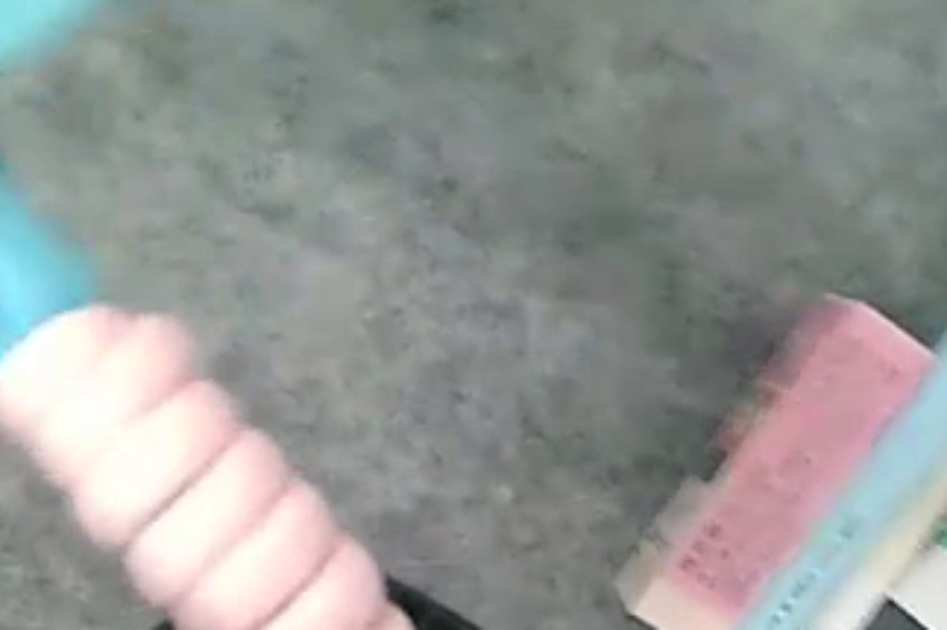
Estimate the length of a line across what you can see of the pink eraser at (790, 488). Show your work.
Actual span ≈ 1.7 cm
Opposite edges: (734, 448), (822, 511)
Apparent span = sqrt((822 - 734)^2 + (511 - 448)^2) = 108 px
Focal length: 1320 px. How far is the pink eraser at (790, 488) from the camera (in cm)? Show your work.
Distance = focal length * actual span / apparent span = 1320 * 1.7 / 108 = 20.8 cm
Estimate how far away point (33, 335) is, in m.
0.104
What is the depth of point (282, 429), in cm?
21.0
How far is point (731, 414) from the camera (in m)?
0.215
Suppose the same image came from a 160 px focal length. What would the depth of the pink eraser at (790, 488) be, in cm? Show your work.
Distance = focal length * actual span / apparent span = 160 * 1.7 / 108 = 2.5 cm
